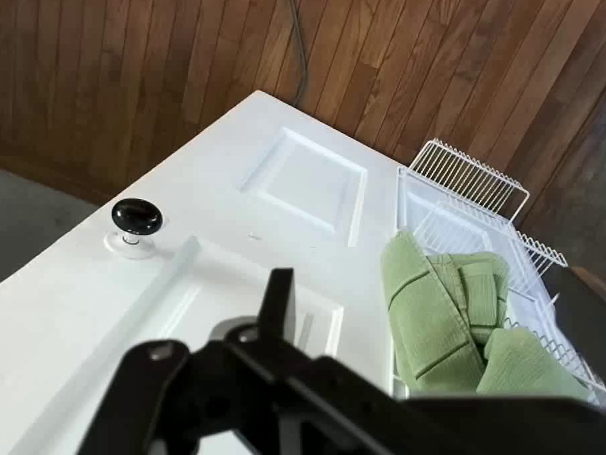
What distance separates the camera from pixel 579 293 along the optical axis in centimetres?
14.2

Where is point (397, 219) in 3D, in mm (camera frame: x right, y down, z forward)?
(186, -16, 946)

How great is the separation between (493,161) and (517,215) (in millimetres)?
168

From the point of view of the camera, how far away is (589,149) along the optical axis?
3.784ft

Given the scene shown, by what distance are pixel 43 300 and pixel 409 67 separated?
963mm

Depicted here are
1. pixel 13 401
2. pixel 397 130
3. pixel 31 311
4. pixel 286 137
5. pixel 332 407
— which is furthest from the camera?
pixel 397 130

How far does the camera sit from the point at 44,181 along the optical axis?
1.61 meters

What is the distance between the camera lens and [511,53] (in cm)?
109.8

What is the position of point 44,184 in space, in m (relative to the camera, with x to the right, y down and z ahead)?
(-0.826, -0.138, 1.629)

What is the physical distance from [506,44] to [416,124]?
0.884 ft

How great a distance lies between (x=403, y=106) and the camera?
1.20m

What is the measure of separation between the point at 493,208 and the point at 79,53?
116.8 cm

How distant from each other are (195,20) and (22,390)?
1054mm

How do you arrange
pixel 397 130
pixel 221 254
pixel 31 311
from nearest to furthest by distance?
pixel 31 311 → pixel 221 254 → pixel 397 130

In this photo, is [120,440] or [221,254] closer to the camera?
[120,440]

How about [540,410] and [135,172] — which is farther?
[135,172]

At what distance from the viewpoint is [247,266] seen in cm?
62.6

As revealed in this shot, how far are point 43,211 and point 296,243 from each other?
4.272 ft

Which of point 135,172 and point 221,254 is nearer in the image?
point 221,254

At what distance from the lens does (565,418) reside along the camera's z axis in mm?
87

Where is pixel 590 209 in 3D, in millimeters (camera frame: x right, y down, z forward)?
(744, -48, 1220)

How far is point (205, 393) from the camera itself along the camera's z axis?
4.43 inches

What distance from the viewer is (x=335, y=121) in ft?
4.11
